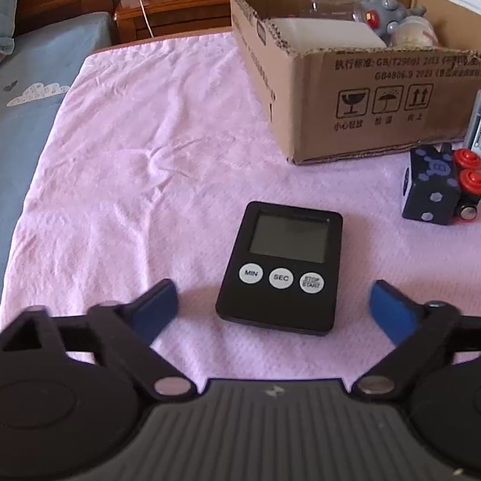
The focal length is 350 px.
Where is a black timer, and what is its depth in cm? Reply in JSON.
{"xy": [279, 281], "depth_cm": 15.4}
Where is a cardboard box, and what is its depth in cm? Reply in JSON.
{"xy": [328, 103], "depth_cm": 18.9}
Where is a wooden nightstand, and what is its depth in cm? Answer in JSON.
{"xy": [189, 7], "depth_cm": 77.0}
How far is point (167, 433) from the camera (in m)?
0.04
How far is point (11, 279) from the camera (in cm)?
15.5
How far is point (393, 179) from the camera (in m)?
0.21
